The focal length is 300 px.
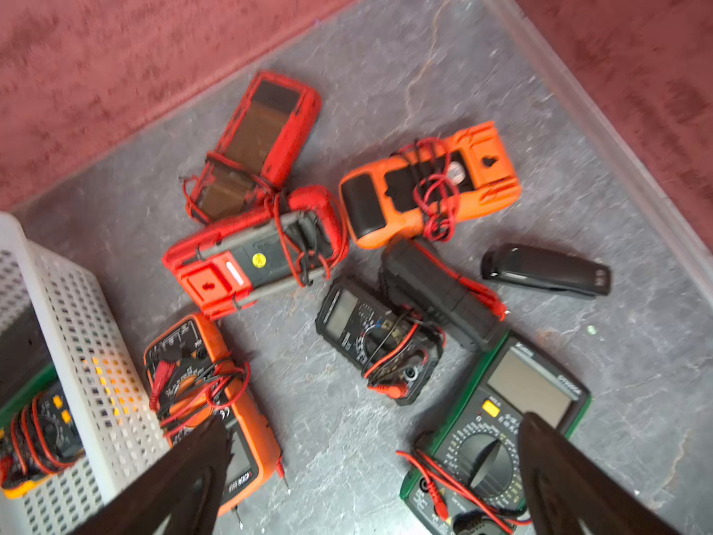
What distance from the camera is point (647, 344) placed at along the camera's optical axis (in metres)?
0.27

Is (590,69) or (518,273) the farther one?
(590,69)

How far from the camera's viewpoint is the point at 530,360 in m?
0.26

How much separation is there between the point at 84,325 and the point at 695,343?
23.04 inches

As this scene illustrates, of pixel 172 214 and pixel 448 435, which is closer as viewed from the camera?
pixel 448 435

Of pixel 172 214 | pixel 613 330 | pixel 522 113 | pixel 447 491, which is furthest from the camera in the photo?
pixel 172 214

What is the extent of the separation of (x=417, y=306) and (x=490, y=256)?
0.09 m

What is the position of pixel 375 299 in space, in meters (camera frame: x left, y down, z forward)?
(-0.018, 0.027, 0.277)

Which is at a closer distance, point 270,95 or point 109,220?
point 270,95

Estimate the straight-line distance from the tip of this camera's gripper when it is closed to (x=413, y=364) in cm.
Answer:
15.8

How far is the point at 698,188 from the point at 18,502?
31.35 inches

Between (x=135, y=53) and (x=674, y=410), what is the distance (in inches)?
26.07

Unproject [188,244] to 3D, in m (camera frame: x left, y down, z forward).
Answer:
(0.158, -0.021, 0.289)

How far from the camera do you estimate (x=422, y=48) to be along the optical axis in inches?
14.29

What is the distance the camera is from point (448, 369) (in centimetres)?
29.8

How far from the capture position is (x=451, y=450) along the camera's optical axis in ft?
0.83

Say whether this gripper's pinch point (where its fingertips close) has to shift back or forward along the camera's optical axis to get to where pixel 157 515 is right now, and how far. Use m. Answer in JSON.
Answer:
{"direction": "back", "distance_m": 0.026}

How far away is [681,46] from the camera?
0.25 metres

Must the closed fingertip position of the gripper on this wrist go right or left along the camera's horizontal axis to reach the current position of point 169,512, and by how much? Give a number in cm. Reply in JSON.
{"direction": "left", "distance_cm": 4.9}

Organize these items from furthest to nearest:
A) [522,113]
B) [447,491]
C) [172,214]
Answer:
[172,214]
[522,113]
[447,491]

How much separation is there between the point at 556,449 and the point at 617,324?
0.918ft

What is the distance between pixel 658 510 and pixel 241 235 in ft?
1.38

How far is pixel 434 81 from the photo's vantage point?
0.35 meters

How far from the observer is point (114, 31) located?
34.1 cm

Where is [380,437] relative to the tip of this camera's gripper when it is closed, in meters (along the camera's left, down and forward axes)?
(-0.020, 0.108, 0.204)

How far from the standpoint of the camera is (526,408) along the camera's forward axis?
0.831 feet

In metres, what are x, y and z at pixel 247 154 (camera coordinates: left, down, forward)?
(0.121, -0.117, 0.337)
